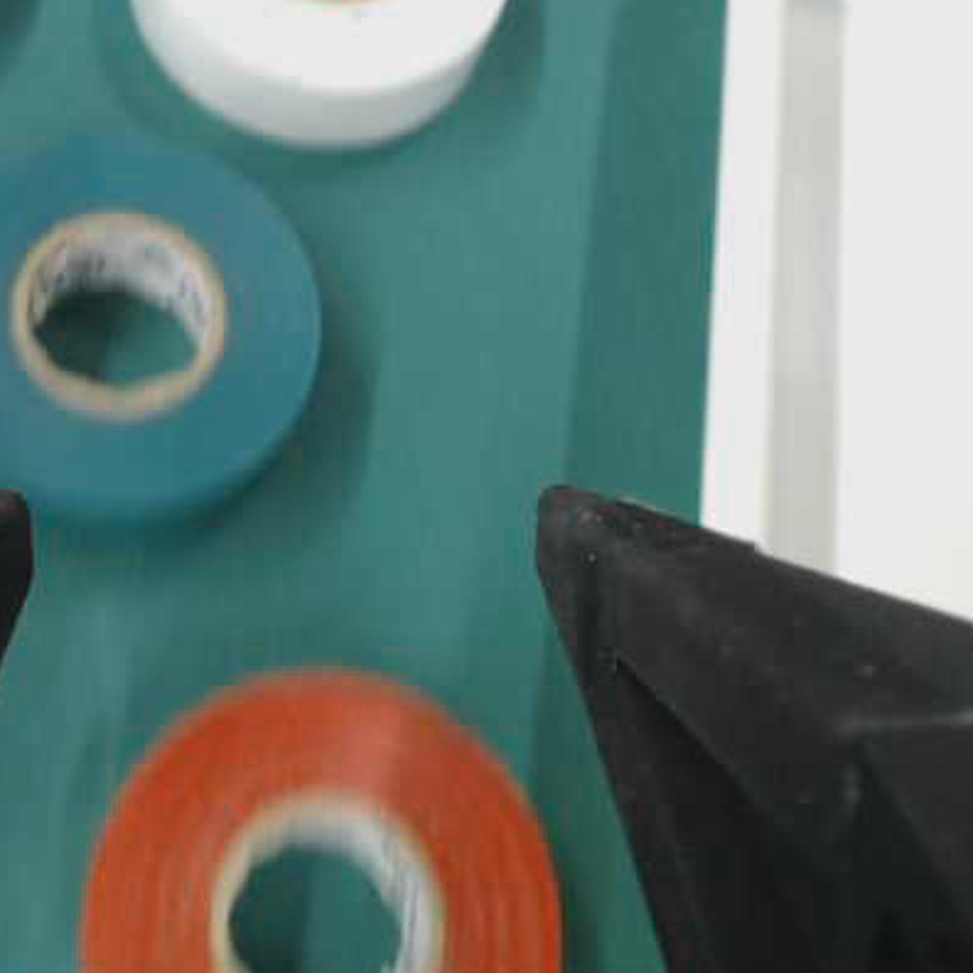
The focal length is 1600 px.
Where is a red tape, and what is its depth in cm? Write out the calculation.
Position in the image: (158, 866)
Opposite edges: (103, 829), (538, 825)
Span in pixels = sqrt((538 - 103)^2 + (829 - 825)^2) = 435 px
Physical span: about 6.9 cm
Distance = focal length * physical span / span in pixels = 1600 * 6.9 / 435 = 25.4 cm
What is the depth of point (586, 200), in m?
0.326
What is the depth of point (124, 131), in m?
0.314
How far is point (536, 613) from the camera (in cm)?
28.9
